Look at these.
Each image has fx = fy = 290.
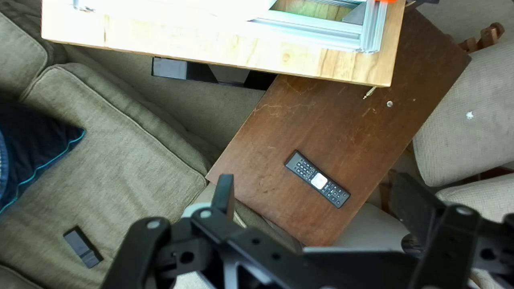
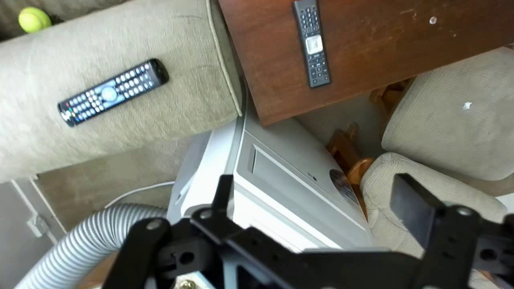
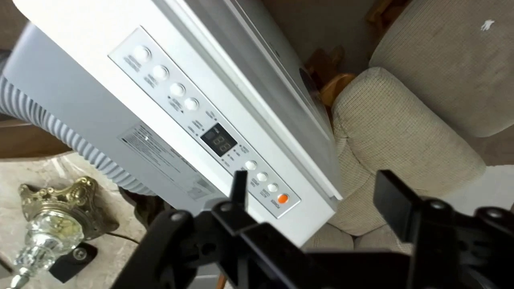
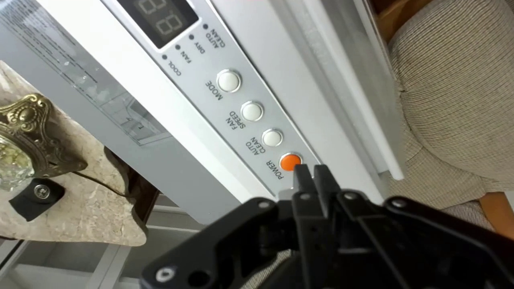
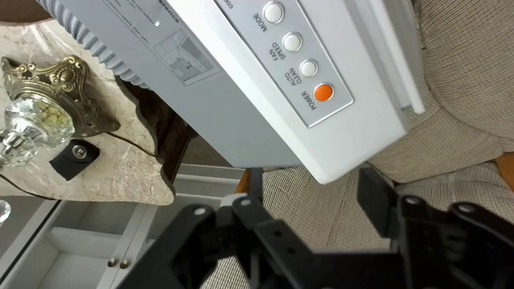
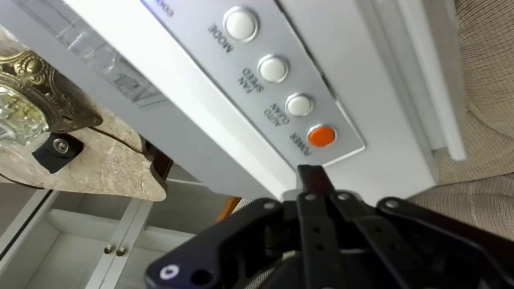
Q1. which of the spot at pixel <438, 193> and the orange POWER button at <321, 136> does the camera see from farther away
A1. The spot at pixel <438, 193>

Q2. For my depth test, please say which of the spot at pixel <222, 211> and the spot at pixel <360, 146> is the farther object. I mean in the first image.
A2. The spot at pixel <360, 146>

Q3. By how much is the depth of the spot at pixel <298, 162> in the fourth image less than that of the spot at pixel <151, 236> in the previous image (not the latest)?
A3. 1.145 m

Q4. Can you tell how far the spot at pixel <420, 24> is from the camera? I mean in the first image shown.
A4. 0.735 m

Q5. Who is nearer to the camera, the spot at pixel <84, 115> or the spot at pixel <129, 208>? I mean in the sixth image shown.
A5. The spot at pixel <84, 115>

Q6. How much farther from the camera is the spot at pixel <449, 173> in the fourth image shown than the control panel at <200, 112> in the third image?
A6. 0.381 m

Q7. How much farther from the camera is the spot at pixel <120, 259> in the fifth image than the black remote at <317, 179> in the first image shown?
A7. 0.495 m

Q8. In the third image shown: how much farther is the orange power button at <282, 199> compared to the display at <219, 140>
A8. 0.062 m

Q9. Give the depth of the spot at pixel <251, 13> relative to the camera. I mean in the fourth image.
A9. 0.158 m

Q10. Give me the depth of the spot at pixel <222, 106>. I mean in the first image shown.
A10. 1.220 m

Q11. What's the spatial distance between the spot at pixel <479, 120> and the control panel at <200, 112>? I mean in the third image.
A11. 0.921 m

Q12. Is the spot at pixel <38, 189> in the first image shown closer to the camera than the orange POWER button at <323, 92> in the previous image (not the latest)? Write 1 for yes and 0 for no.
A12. 0

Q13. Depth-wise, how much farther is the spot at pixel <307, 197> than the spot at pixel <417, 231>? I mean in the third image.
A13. 0.341 m

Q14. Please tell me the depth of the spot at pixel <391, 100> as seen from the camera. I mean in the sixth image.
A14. 0.155 m

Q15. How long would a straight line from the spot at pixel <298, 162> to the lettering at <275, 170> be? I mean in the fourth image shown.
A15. 0.019 m

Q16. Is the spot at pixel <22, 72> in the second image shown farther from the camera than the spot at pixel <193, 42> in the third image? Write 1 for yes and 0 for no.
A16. 1

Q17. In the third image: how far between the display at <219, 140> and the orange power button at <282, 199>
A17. 0.134 m

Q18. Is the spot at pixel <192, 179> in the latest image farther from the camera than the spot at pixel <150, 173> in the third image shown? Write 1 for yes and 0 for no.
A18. 1

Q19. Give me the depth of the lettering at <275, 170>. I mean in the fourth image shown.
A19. 0.222 m

